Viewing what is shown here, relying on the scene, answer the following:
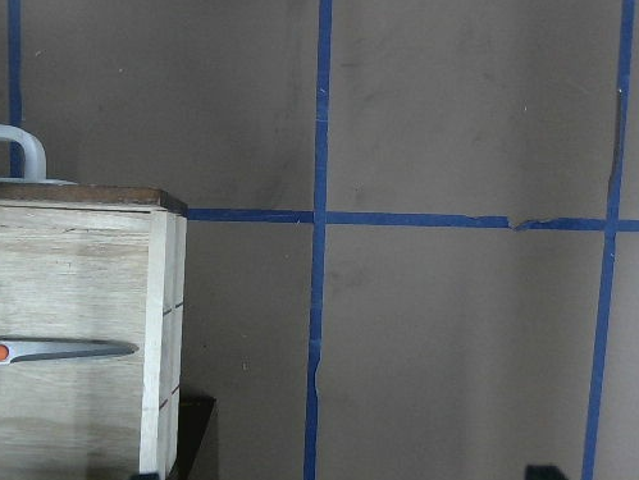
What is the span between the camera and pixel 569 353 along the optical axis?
0.50 meters

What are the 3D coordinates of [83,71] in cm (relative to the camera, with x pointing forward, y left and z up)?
(46.3, 18.4, 13.2)

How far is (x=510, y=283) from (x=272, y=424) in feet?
0.76

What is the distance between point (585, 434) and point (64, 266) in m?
0.44

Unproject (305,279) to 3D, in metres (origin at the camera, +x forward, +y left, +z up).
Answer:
(0.486, 0.012, -0.033)

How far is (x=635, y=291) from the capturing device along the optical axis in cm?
50.2

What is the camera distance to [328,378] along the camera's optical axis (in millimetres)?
494

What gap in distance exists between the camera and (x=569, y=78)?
48.4 cm

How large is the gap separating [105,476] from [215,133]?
0.26 meters

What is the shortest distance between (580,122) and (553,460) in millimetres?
284

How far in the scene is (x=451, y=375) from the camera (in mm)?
499

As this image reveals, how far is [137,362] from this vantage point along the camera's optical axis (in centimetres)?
36.1

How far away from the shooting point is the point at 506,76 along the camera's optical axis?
0.48 metres

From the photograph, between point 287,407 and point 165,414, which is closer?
point 165,414

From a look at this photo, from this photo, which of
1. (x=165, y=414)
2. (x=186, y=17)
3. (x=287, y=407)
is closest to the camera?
(x=165, y=414)

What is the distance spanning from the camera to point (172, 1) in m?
0.46

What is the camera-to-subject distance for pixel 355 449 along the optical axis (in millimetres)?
500

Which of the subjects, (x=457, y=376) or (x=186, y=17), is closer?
(x=186, y=17)

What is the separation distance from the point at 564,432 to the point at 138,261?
0.38m

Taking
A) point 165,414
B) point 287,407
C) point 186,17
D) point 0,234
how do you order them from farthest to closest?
point 287,407 > point 186,17 > point 0,234 > point 165,414

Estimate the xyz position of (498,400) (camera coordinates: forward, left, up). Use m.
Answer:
(0.503, -0.151, -0.135)

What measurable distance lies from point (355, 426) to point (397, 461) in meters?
0.05

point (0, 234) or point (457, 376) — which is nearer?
point (0, 234)
